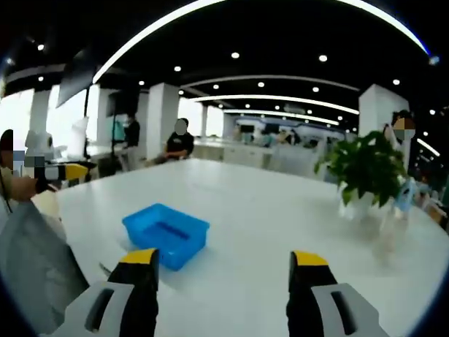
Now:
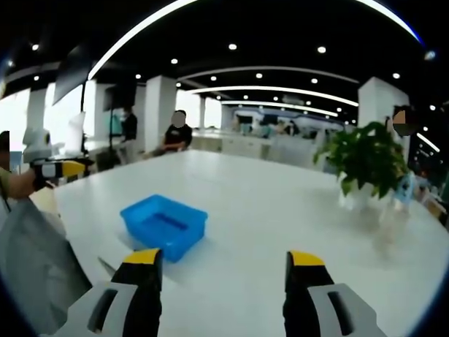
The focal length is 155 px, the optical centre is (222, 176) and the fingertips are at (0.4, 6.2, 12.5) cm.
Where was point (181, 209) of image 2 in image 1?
[183, 218]
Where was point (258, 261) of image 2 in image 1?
[259, 269]
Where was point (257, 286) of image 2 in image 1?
[258, 294]
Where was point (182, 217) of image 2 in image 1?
[184, 226]
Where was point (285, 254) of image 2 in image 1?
[288, 254]
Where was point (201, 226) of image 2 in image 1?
[202, 236]
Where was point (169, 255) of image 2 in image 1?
[170, 263]
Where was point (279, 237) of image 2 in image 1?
[279, 246]
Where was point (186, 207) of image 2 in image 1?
[188, 217]
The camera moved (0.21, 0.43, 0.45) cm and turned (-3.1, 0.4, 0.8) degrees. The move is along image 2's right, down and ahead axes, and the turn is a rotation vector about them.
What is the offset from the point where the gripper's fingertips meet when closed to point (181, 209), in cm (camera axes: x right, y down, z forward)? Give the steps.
Same point in image 1: (183, 218)
Lens distortion: small
Without the rotation = (183, 218) rotated by (3.1, -0.4, -0.8) degrees = (183, 210)
Disparity in x = 183 - 181 = 2 px, too small to triangulate
Estimated depth: about 34.5 cm
Right of the camera: about -9.5 cm
Down from the camera: about 7.7 cm
From the fingertips = (right, down, depth) - fingertips = (-9.5, 7.7, 34.5) - (0.4, 6.2, 12.5) = (-9.9, 1.5, 22.0) cm
If I closed now, would that point be between the fingertips? no
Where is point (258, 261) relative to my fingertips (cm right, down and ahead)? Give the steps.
Same point in image 1: (259, 269)
Lens distortion: too large to triangulate
Estimated depth: about 25.8 cm
Right of the camera: about 6.9 cm
Down from the camera: about 16.2 cm
From the fingertips = (right, down, depth) - fingertips = (6.9, 16.2, 25.8) - (0.4, 6.2, 12.5) = (6.5, 10.0, 13.3) cm
If I closed now, would that point be between the fingertips? no
